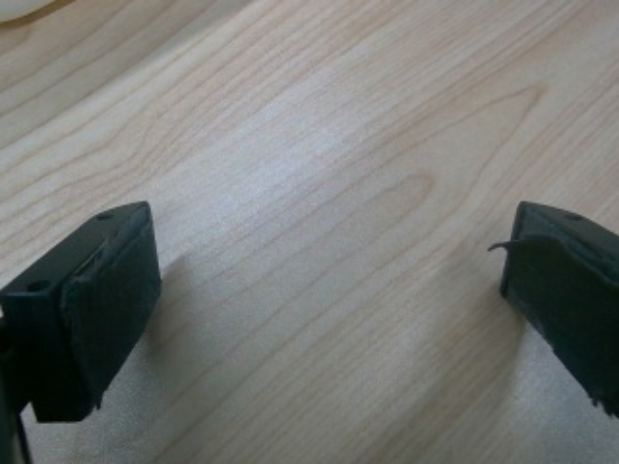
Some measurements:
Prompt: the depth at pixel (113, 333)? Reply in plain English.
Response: Pixel (113, 333) has a depth from the camera of 71 mm.

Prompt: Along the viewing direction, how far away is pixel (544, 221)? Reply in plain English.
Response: The photo places pixel (544, 221) at a depth of 78 mm.

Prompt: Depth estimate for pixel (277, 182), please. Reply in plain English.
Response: Looking through the camera, pixel (277, 182) is about 112 mm away.

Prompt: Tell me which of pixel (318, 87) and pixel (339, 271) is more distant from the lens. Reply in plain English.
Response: Comparing pixel (318, 87) with pixel (339, 271), the object at greater depth is pixel (318, 87).

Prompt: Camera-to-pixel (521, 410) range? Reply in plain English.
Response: The distance between the camera and pixel (521, 410) comes out to 91 mm.

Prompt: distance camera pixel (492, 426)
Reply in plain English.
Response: In this image, the depth of pixel (492, 426) is roughly 90 mm.

